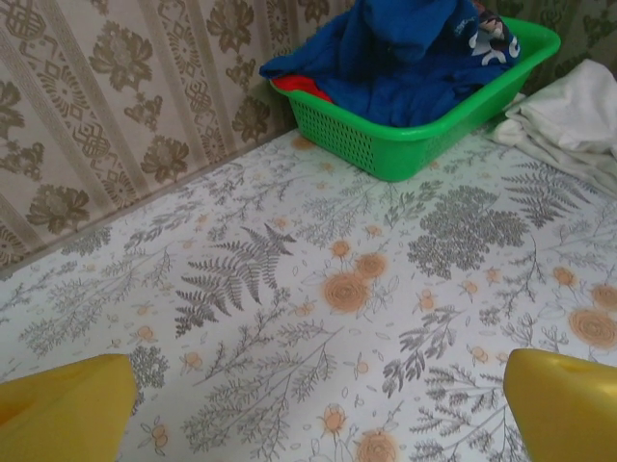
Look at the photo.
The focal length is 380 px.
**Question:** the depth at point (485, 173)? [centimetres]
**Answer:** Maybe 47.7 centimetres.

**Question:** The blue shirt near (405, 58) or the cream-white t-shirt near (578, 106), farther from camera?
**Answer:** the cream-white t-shirt

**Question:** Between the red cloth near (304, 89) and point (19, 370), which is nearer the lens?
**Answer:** The closer one is point (19, 370).

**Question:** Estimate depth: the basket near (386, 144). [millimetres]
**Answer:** The depth is 408 millimetres.

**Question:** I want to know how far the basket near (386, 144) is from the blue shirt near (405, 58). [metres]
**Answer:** Looks like 0.088 metres.

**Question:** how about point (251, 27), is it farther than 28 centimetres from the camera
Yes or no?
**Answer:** yes

